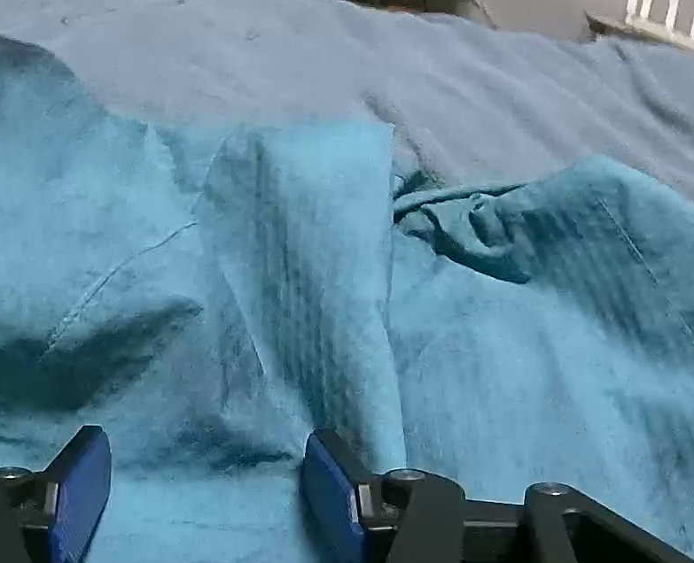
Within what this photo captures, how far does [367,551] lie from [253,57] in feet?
1.681

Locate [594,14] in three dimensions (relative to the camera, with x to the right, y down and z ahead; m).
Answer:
(0.709, -0.715, 1.613)

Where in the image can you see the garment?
(45, 275)

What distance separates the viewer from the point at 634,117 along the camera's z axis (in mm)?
582

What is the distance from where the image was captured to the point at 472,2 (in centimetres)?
166.5

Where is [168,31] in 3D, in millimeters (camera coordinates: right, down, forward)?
(-162, -241, 579)

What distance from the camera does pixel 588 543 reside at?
8.6cm

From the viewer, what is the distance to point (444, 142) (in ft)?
1.406

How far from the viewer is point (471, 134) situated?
1.500ft

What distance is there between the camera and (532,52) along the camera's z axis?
75.0cm

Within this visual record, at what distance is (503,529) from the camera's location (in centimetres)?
9.3

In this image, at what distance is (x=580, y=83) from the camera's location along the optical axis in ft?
2.154
